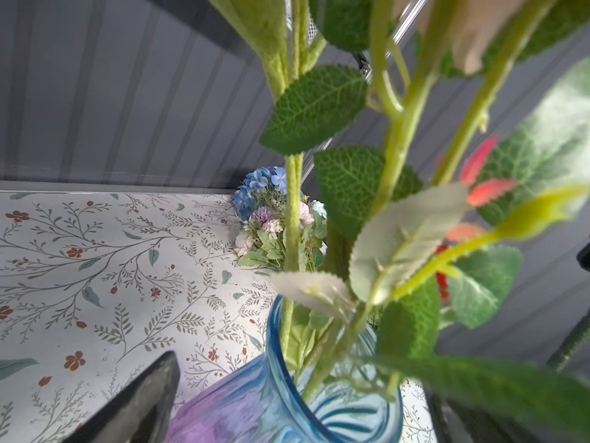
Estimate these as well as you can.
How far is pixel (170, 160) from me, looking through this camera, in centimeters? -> 50.8
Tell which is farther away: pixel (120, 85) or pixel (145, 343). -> pixel (120, 85)
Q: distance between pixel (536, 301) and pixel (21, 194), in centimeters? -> 96.2
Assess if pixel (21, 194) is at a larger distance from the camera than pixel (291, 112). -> yep
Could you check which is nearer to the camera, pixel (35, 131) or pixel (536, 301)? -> pixel (35, 131)
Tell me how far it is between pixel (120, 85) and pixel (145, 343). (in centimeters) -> 33.6
